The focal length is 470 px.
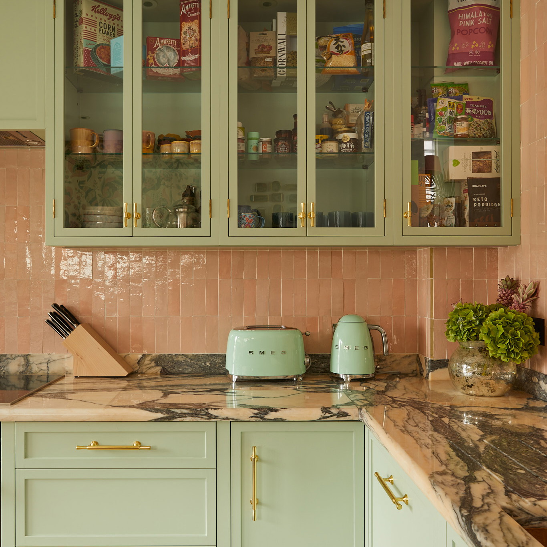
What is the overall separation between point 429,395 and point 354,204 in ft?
2.42

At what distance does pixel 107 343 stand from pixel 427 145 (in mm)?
1548

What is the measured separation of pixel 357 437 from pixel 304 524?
1.08 feet

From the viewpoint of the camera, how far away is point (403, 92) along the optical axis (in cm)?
176

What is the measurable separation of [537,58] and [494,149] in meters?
0.32

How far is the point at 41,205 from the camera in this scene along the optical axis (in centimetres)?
209

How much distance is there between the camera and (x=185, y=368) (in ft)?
6.80

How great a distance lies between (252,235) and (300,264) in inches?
15.8

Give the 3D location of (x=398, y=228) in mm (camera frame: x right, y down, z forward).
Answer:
(463, -168, 1759)

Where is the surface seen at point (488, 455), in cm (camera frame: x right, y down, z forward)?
(48, 41, 107)

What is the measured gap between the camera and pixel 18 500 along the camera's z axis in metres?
1.51

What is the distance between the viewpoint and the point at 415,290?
210 cm

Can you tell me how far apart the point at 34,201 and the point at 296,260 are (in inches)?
46.3

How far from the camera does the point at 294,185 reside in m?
1.77

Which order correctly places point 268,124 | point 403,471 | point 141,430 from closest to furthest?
point 403,471
point 141,430
point 268,124

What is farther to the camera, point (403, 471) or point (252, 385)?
point (252, 385)

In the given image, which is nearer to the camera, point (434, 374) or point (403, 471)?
point (403, 471)

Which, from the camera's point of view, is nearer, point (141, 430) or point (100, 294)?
point (141, 430)

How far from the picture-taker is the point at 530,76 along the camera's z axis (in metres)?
1.69

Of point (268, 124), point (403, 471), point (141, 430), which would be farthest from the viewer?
point (268, 124)

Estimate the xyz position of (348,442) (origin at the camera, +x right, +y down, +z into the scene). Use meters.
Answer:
(0.24, 0.54, 1.53)

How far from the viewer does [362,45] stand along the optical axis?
178 centimetres

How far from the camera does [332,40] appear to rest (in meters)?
1.78
